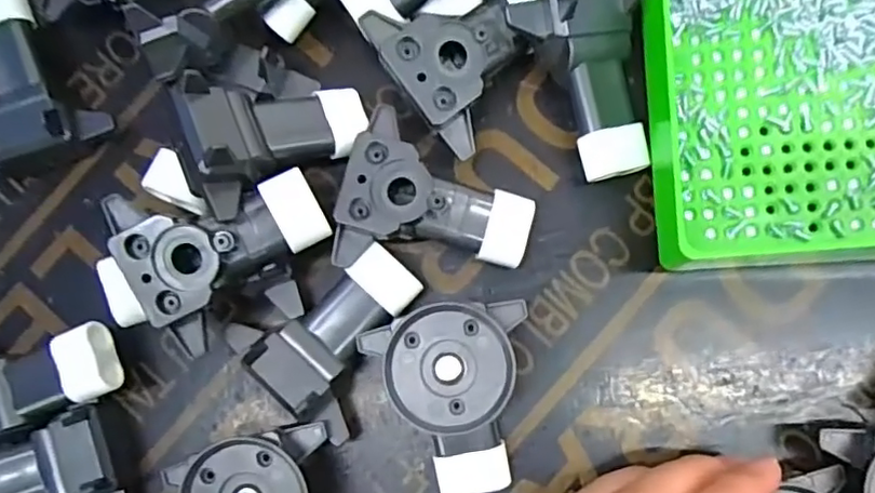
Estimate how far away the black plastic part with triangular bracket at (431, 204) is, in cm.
22.4
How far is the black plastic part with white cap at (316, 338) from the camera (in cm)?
22.4
